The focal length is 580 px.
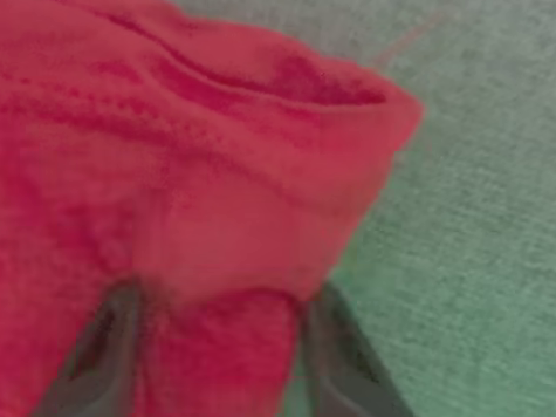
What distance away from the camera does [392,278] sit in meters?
0.09

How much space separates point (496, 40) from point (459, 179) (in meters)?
0.02

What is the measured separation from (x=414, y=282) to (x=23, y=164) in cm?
6.5

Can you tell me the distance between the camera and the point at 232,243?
0.304 feet

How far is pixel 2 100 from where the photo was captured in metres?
0.09

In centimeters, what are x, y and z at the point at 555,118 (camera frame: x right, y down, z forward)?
(4.2, -1.4, 9.3)

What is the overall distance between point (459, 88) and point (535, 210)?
2.2 centimetres

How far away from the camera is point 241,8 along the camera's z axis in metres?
0.09

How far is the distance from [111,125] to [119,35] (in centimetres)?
1.4

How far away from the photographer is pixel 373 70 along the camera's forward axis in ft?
0.29

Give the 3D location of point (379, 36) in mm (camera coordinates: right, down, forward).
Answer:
(15, -26, 90)

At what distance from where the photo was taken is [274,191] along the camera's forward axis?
0.09 m

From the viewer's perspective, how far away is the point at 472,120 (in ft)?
0.30

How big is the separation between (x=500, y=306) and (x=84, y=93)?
7.3cm

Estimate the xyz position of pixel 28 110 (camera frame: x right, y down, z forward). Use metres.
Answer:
(-0.040, -0.016, 0.089)

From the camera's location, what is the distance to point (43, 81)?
88 millimetres

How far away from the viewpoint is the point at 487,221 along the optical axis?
0.304ft

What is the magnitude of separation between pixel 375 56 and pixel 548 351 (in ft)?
0.17
